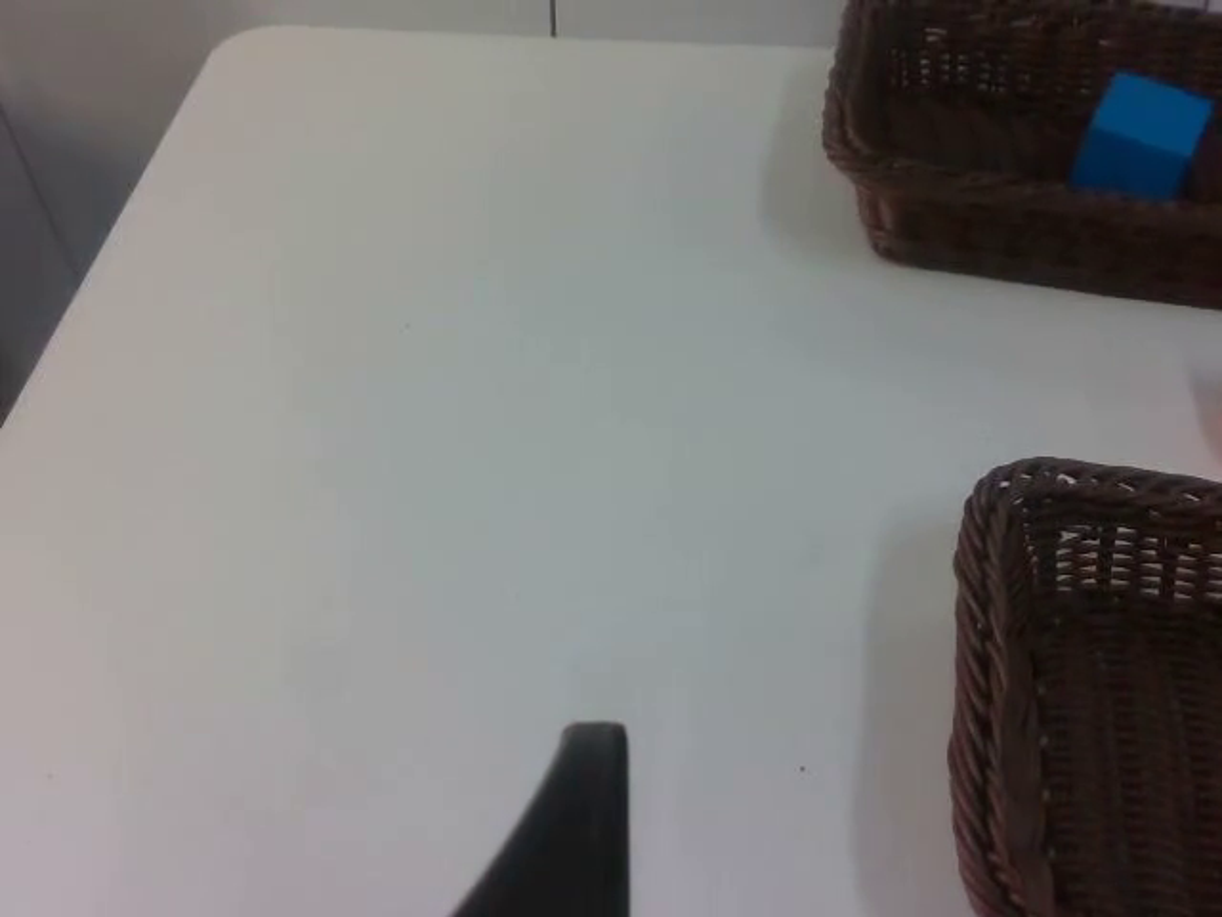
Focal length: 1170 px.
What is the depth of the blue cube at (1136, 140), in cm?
54.5
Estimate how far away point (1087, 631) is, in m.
0.450
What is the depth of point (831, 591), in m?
0.476
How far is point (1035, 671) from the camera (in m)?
0.440
